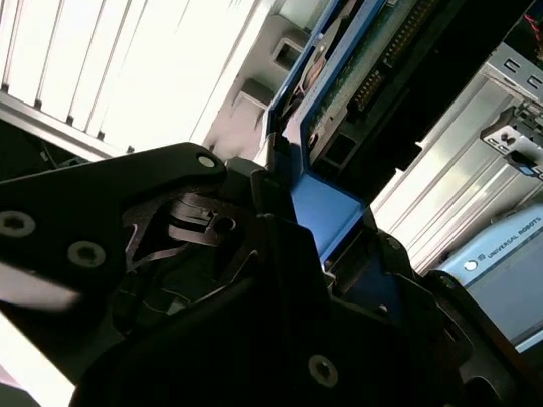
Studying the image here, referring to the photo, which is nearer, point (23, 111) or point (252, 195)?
point (252, 195)

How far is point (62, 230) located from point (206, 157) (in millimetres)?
51

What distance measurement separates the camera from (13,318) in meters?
0.065

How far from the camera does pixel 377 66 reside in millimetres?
124

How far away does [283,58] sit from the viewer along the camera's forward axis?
40.7cm

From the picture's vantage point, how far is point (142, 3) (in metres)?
0.419

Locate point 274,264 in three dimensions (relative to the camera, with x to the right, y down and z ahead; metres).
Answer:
(0.001, 0.013, 0.084)

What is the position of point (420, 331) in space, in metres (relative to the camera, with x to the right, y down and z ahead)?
(0.034, 0.029, 0.089)

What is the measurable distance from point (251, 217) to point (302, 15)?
1.214 feet

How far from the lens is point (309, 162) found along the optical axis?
0.137 m

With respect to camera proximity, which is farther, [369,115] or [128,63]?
[128,63]

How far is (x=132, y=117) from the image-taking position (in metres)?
0.487

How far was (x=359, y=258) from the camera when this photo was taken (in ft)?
0.424

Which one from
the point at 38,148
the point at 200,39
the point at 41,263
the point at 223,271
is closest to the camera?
the point at 41,263

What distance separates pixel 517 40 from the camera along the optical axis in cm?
27.1

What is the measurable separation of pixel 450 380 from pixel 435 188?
0.473 metres

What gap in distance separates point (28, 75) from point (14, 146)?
45.75 inches

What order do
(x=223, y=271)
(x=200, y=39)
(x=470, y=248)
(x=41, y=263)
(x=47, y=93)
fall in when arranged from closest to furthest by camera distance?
(x=41, y=263) < (x=223, y=271) < (x=200, y=39) < (x=47, y=93) < (x=470, y=248)

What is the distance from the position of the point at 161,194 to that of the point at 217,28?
1.260ft

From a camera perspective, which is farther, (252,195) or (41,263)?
(252,195)

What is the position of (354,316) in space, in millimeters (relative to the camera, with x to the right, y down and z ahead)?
(18, 25, 87)

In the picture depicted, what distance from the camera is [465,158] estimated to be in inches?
19.28

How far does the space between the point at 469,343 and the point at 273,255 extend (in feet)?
0.212
